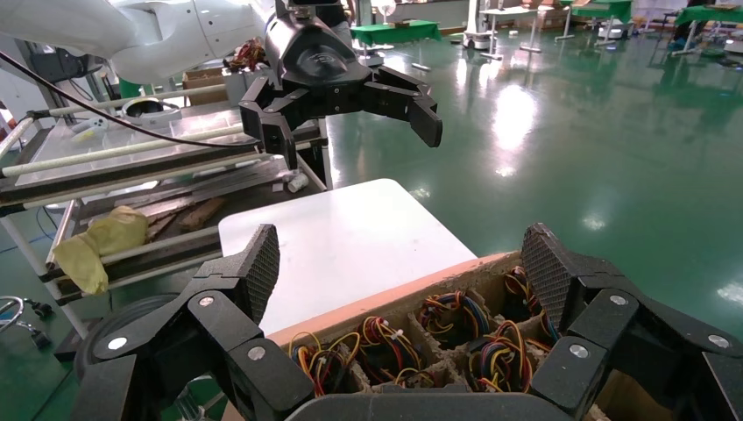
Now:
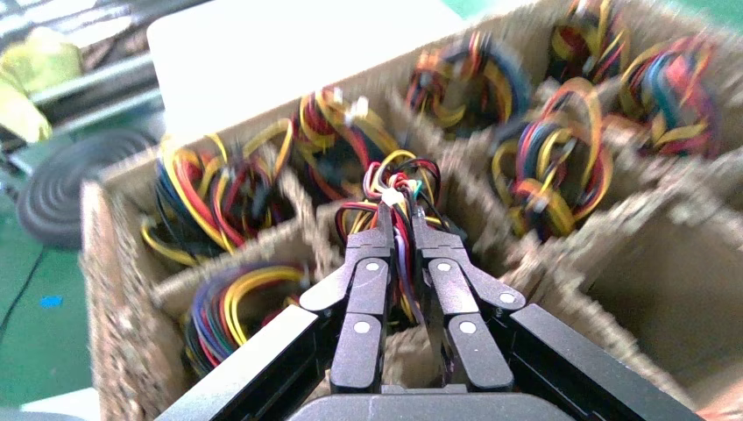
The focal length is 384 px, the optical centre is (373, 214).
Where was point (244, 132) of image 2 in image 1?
[330, 334]
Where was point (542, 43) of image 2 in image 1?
[500, 283]
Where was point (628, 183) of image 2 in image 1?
hidden
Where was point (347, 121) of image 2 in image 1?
[392, 337]
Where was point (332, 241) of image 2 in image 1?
hidden
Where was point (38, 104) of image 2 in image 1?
[106, 265]
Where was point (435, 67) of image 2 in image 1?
[436, 304]
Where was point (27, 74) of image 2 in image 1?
[105, 240]
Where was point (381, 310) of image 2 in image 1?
on the gripper
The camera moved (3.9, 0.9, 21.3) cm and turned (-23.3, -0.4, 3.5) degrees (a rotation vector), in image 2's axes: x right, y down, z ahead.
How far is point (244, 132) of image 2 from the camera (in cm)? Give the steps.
In image 1: (330, 334)
Lens distortion: small
Without the rotation = (330, 334) rotated by (23.3, 0.4, -3.5) degrees = (337, 176)
Shift in x = 337 - 244 = 93 px
Pixels from centre = 337 - 373 = -36 px
Depth = (focal length * move right - pixels from centre * move ahead) / shift = (384 * 3.9 - (-36) * 21.3) / 93 = (1497.6 - (-766.8)) / 93 = 2264.4 / 93 = 24.3 cm
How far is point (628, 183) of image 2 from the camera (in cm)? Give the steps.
In image 1: hidden, so can't triangulate
Estimated depth ≈ 22.3 cm
